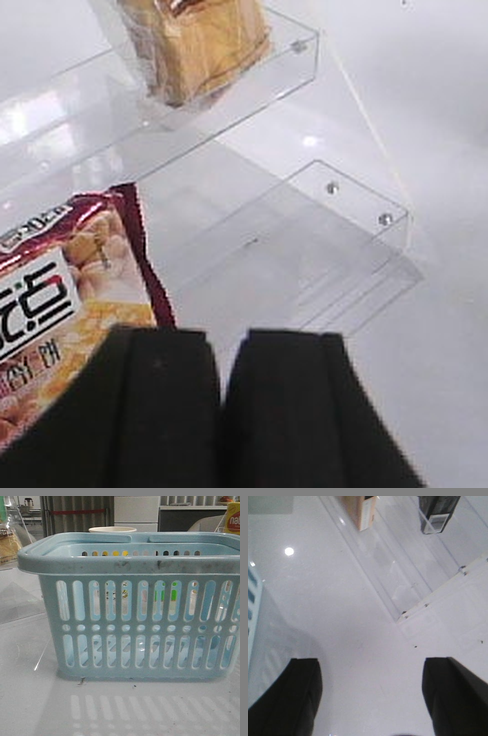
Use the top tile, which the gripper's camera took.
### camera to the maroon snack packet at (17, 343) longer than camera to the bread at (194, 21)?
Nope

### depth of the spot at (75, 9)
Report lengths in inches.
It's about 32.1 inches away.

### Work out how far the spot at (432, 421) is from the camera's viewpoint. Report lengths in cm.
It's about 47.8 centimeters away.

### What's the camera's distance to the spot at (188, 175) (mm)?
Estimated at 631 millimeters.

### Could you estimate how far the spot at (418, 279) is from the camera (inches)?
Approximately 21.8 inches.

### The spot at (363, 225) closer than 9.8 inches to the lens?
Nope

